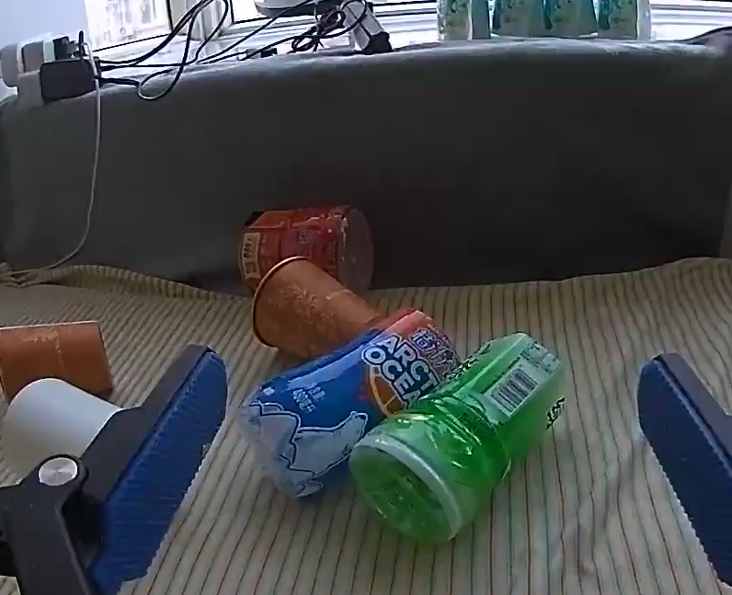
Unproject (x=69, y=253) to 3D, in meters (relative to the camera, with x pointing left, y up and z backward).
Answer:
(0.345, 0.038, -0.594)

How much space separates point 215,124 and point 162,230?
12.8 cm

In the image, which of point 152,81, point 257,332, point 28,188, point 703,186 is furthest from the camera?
point 28,188

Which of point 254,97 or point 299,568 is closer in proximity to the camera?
point 299,568

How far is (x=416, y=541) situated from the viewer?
0.27 meters

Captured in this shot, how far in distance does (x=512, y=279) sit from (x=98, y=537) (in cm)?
47.3

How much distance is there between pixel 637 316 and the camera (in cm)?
38.7

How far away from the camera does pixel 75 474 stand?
2.98 inches

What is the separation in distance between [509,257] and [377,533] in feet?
0.99

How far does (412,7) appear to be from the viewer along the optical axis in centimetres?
102.0

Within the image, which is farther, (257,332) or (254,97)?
(254,97)

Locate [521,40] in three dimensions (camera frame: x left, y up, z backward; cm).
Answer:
(-13.5, 22.3, -44.4)

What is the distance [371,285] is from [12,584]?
397 millimetres

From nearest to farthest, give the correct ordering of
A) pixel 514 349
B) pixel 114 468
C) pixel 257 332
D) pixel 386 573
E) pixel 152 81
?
pixel 114 468 < pixel 386 573 < pixel 514 349 < pixel 257 332 < pixel 152 81

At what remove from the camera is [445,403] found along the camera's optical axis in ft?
0.91

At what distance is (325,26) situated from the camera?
0.53 meters

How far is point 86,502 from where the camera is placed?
7.3cm

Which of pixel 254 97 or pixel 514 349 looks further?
pixel 254 97

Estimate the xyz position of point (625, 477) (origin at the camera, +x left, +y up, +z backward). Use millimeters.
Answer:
(-136, -103, -275)

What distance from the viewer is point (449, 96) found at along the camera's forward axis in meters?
0.44

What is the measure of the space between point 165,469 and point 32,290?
59.2cm

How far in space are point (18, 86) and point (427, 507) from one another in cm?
59.3

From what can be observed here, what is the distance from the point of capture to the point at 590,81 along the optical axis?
417 mm
